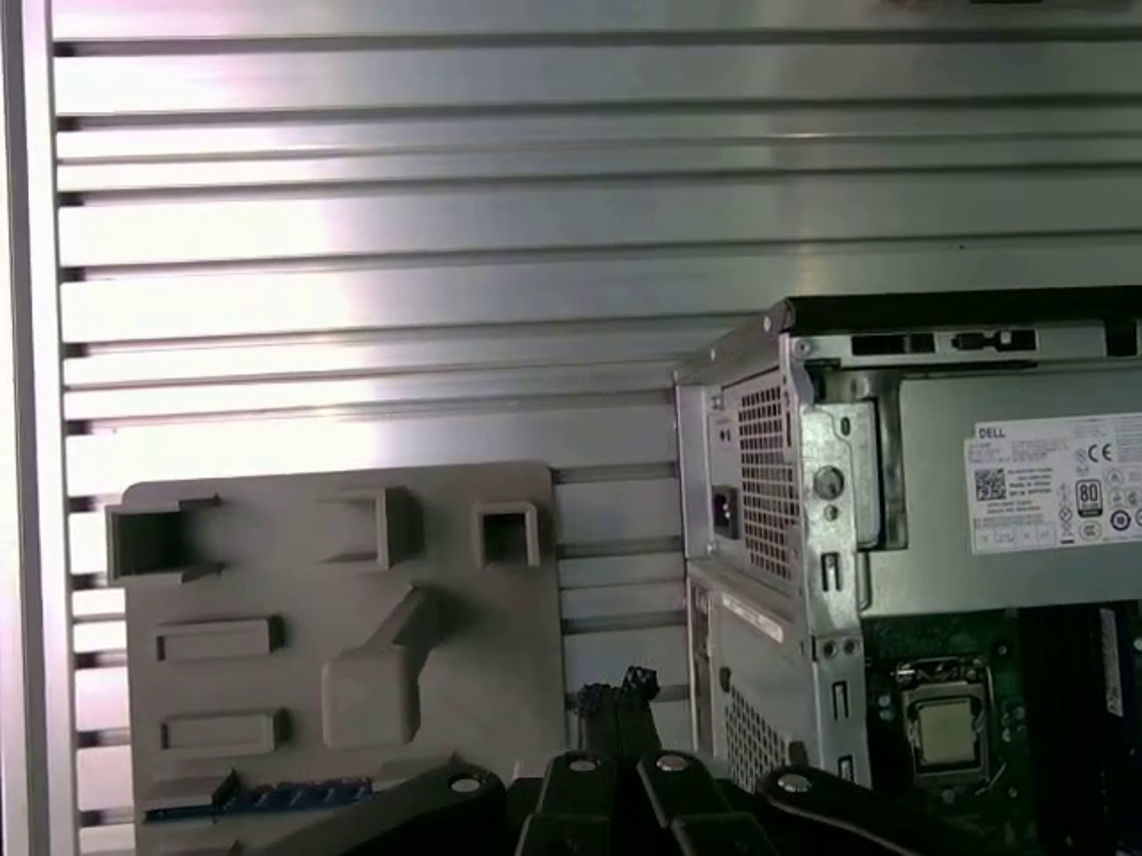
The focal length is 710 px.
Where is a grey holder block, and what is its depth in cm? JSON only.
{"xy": [370, 685], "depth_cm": 22.4}
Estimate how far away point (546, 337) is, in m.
0.377
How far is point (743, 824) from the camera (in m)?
0.093
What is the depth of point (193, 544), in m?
0.355
